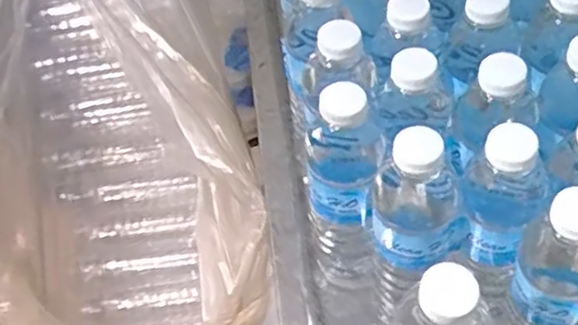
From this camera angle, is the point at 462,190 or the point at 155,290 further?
the point at 155,290

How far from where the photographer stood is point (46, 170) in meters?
0.923

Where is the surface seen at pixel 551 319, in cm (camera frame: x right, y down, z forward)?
(16.9, 10.1, 42.0)

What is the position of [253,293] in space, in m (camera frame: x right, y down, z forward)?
(-0.036, 0.138, 0.713)

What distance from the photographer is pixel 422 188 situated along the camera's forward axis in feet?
1.459

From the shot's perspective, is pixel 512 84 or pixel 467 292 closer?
pixel 467 292

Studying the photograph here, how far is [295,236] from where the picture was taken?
61.6 centimetres

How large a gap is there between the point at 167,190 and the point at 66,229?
0.500 ft

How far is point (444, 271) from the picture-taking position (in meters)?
0.351

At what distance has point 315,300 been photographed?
0.577m

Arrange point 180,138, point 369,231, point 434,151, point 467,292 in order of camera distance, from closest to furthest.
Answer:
point 467,292, point 434,151, point 369,231, point 180,138

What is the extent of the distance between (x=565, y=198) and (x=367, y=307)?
239mm

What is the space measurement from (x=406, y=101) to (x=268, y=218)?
0.183 metres

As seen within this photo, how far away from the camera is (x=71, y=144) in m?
0.925

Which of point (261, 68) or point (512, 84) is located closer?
point (512, 84)

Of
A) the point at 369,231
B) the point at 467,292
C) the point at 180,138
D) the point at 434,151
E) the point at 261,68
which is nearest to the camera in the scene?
the point at 467,292

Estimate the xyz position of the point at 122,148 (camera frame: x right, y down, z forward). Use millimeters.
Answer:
(-225, -18, 946)

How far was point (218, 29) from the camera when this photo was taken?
1.433 meters

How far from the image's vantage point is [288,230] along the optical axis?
2.048ft

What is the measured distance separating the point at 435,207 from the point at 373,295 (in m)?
0.161

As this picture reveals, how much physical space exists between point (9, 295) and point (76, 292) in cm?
18.7

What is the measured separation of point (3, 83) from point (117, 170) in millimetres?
201

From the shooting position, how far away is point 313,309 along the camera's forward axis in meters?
0.572
